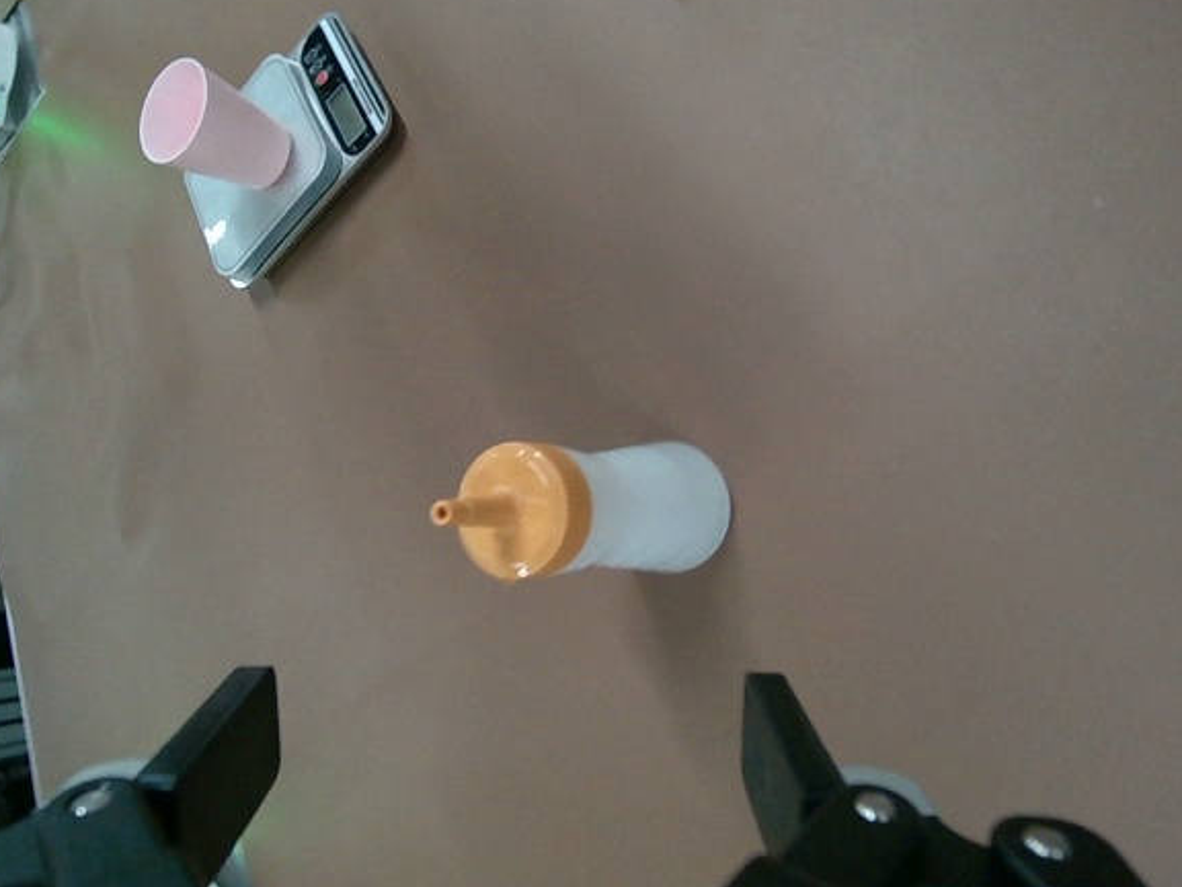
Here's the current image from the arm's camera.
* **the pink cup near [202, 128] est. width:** 7 cm.
